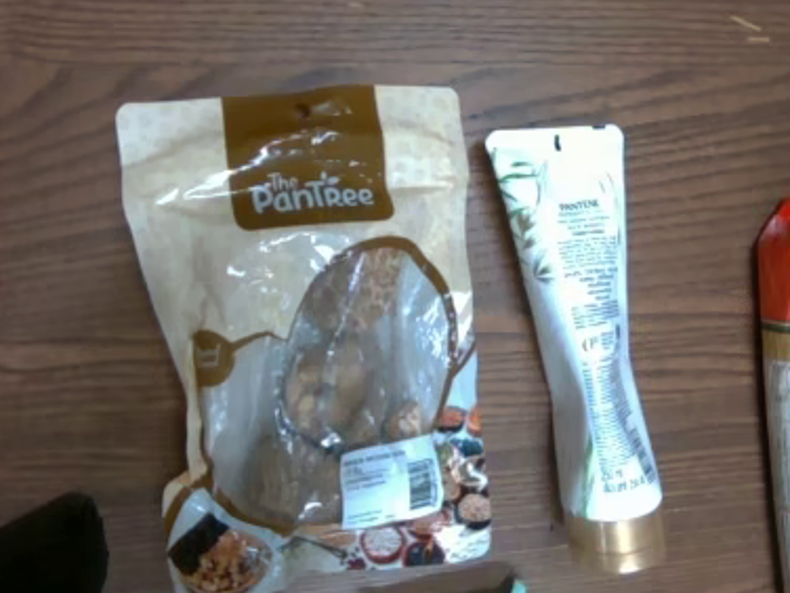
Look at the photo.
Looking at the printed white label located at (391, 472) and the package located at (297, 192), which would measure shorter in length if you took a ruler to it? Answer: The printed white label
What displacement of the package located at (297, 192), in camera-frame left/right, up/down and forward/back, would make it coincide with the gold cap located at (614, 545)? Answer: 141 mm right, 159 mm down, 15 mm forward
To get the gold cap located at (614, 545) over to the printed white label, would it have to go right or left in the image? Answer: Left
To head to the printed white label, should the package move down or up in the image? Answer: Down
